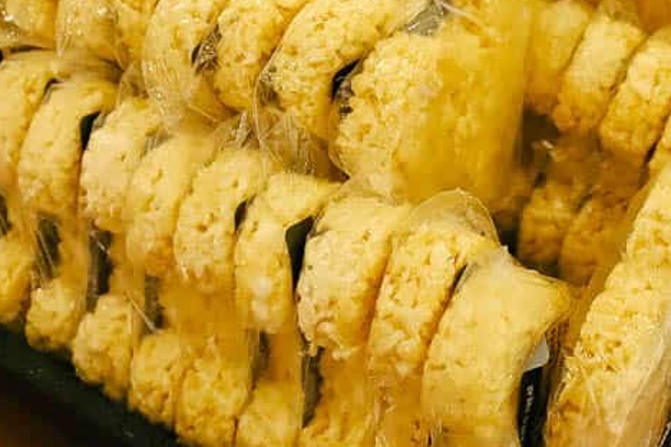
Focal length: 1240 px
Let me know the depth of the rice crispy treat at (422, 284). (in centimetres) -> 28.1 cm
